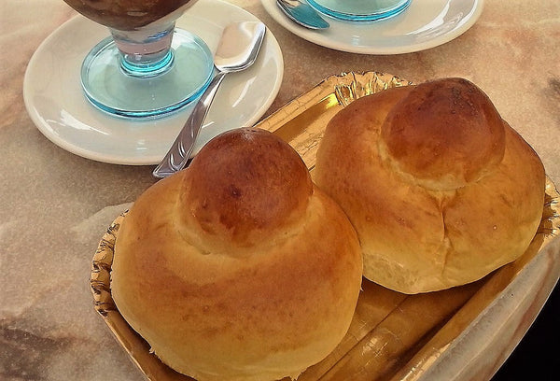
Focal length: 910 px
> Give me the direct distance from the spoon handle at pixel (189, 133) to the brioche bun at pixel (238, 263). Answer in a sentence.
It comes to 12.1 cm.
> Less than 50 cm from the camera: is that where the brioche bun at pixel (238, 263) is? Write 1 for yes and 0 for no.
1
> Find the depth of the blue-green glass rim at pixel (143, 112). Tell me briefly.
Estimated at 47.7 cm.
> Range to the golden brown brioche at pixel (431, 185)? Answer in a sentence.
The golden brown brioche at pixel (431, 185) sits about 38.4 cm away.
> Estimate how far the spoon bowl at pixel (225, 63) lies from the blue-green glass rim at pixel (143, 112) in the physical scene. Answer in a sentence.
My estimate is 5.9 cm.
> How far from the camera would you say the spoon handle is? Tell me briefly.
Around 46.1 cm.
